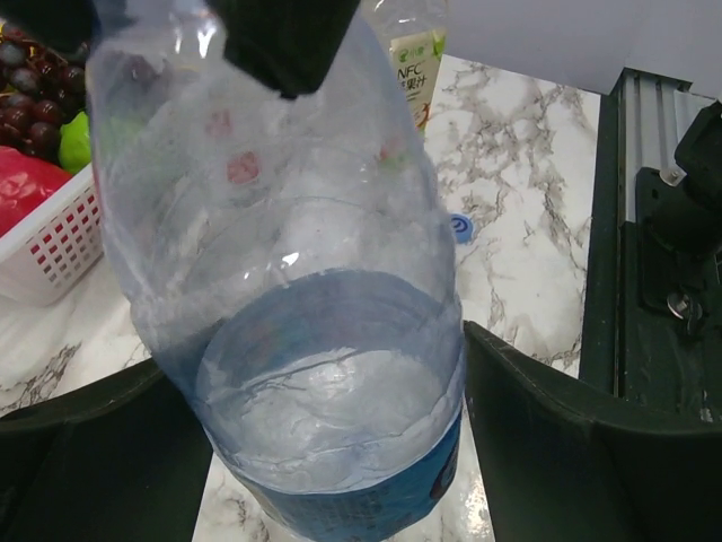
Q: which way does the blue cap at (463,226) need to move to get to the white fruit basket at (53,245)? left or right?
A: Left.
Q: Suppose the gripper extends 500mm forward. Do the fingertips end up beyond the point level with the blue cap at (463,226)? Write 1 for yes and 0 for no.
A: 1
